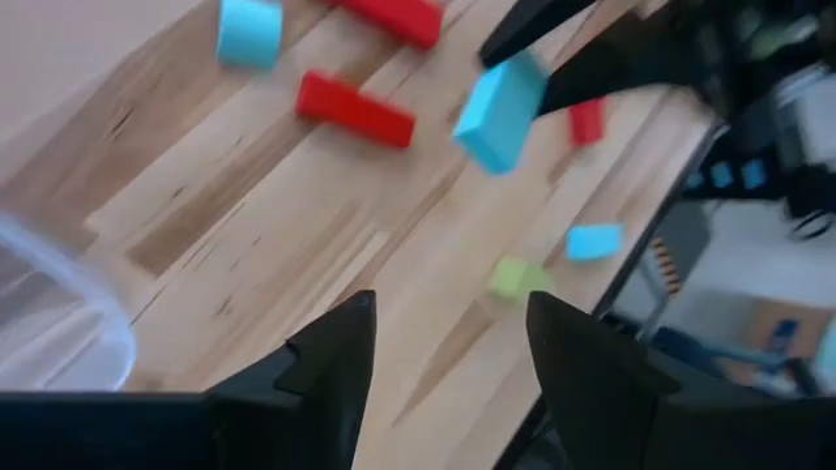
Prompt: In a Ken Burns effect going from the red bar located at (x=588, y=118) to the teal block located at (x=242, y=41), does the view drift right or left?
Response: Left

Prompt: With only the camera's flash lighting them and equally reflective surfaces, which should I tell someone will look brighter, the red block located at (x=332, y=102) or the red bar?
Response: The red block

Prompt: Suppose a hand passes sideways just in front of the lens, blocking the red bar later than the teal block located at (x=242, y=41). From which side, right or left, did it enter?
Response: Left

Prompt: Adding atmospheric haze in post, where far objects fade toward gray, which of the red bar or the teal block located at (x=242, y=41) would fade more toward gray?
Response: The red bar

